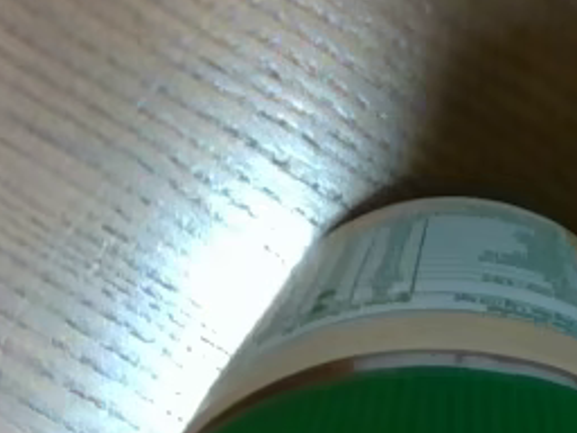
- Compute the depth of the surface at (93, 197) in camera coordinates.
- 135mm
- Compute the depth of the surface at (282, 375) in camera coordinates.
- 74mm
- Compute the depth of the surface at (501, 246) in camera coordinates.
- 94mm
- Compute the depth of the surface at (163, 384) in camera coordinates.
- 143mm
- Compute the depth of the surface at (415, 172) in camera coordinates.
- 118mm
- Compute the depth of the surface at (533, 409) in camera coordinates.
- 62mm
